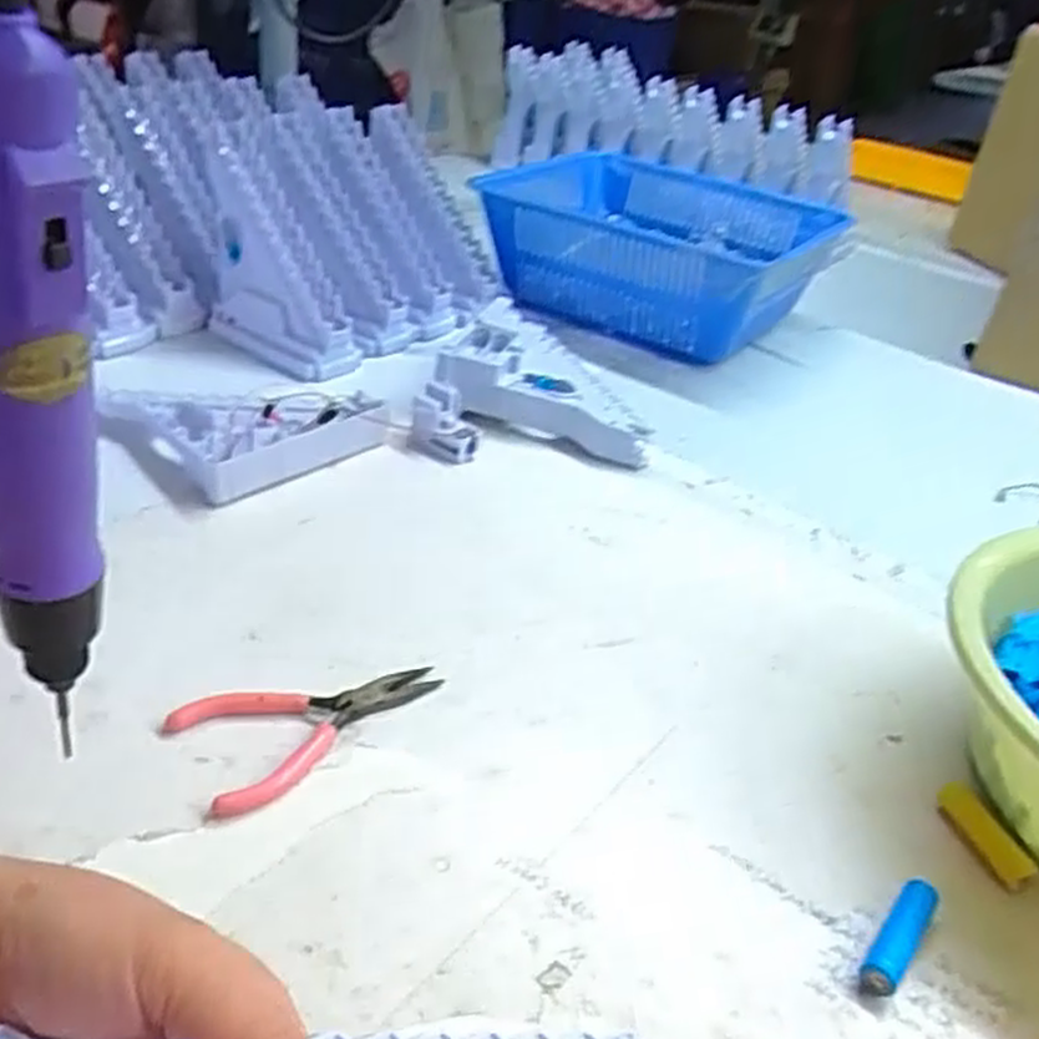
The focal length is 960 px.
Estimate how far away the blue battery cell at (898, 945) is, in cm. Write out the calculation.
Opposite edges: (930, 883), (868, 995)
Actual size: about 4.9 cm
Apparent size = sqrt((930 - 868)^2 + (995 - 883)^2) = 128 px
Distance = focal length * actual size / apparent size = 960 * 4.9 / 128 = 36.8 cm
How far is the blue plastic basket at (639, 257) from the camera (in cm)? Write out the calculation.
Opposite edges: (471, 181), (825, 269)
Actual size: about 35.1 cm
Apparent size = sqrt((825 - 471)^2 + (269 - 181)^2) = 365 px
Distance = focal length * actual size / apparent size = 960 * 35.1 / 365 = 92.3 cm
